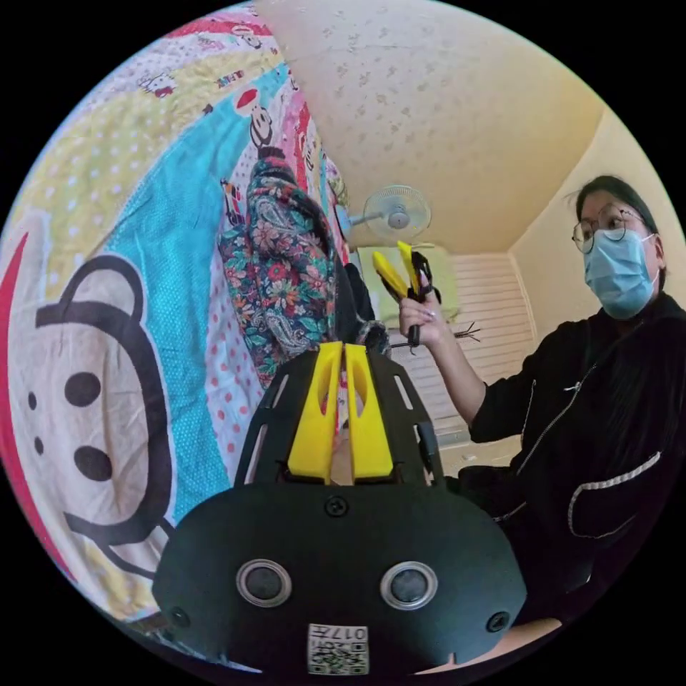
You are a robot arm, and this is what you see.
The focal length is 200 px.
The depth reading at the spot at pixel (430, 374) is 2.3 m.
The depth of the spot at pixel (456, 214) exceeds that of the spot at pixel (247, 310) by 1.4 m.
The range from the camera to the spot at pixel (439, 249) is 2.2 m.
